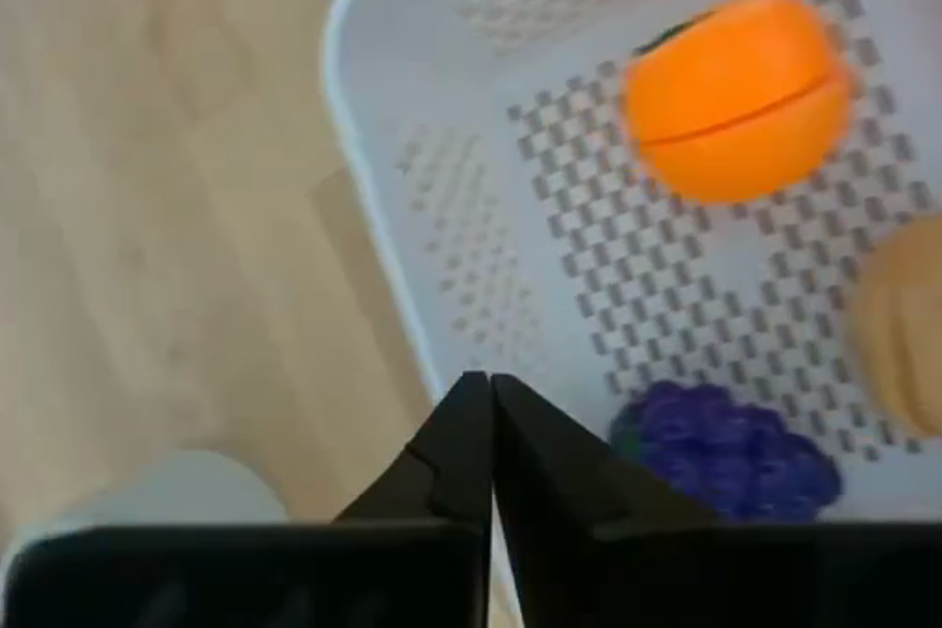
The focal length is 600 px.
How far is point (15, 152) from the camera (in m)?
0.287
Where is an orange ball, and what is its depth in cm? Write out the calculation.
Location: (739, 95)
Edge pixels: (696, 17), (782, 188)
Size in the image = sqrt((782 - 696)^2 + (188 - 17)^2) = 191 px
Real size ≈ 4.6 cm
Depth = focal length * real size / size in the image = 600 * 4.6 / 191 = 14.5 cm
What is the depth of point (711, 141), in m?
0.140
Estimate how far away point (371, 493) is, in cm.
6.5
